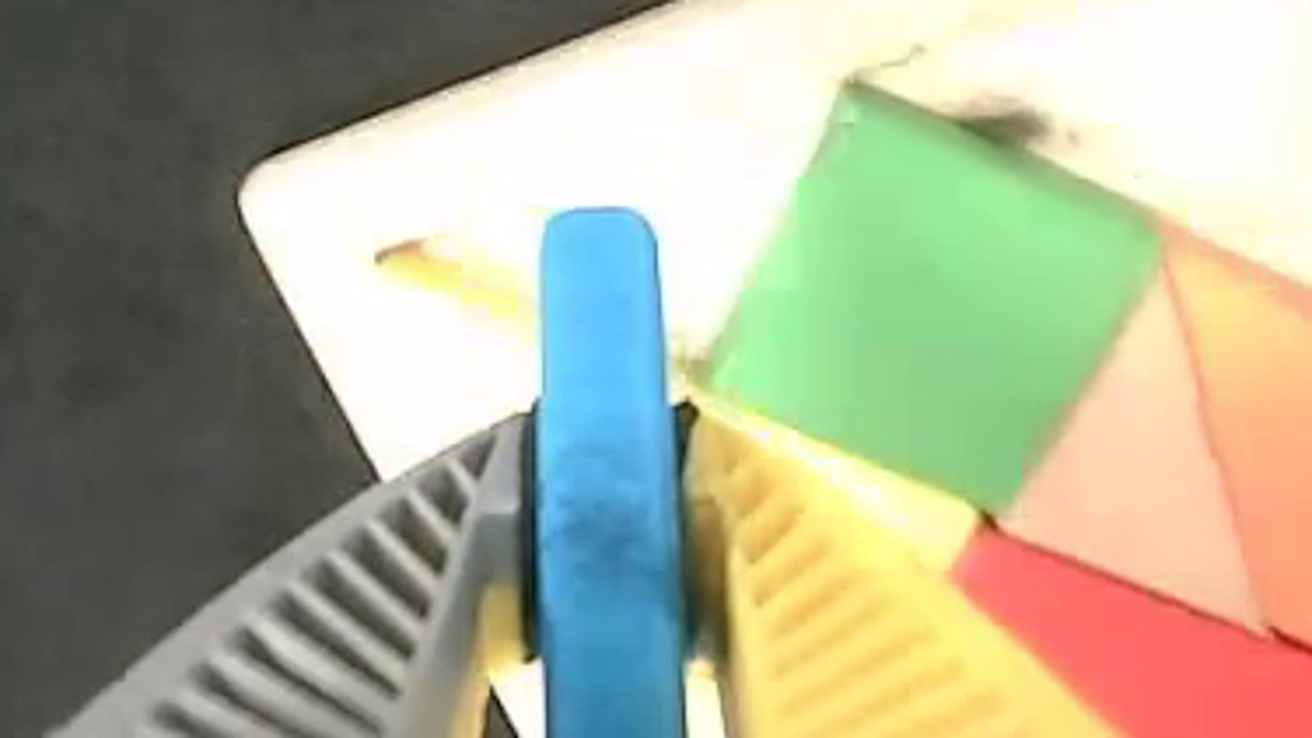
(1) Someone wants to drag the large red triangle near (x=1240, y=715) to the green square. Do they drag it right or left in the picture? Answer in JSON.
Solution: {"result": "left"}
(2) In the displayed image, does the large red triangle lie down or up relative to the green square? Answer in JSON.
Solution: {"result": "down"}
(3) Hey, quick question: would the green square be too wide for the gripper if the fingers open to 19 mm? Answer in JSON.
Solution: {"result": true}
